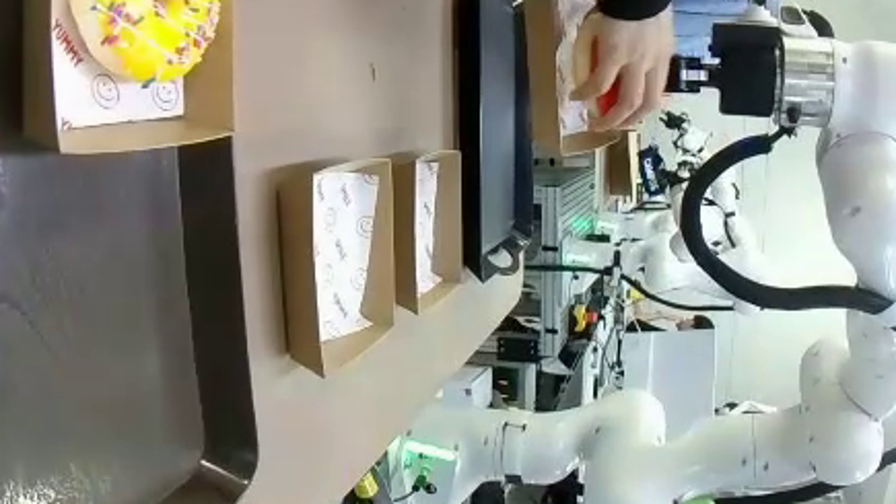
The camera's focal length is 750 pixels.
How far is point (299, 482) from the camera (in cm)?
53.9
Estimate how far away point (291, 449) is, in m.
0.529
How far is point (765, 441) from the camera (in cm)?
89.0
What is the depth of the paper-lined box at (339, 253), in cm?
57.5
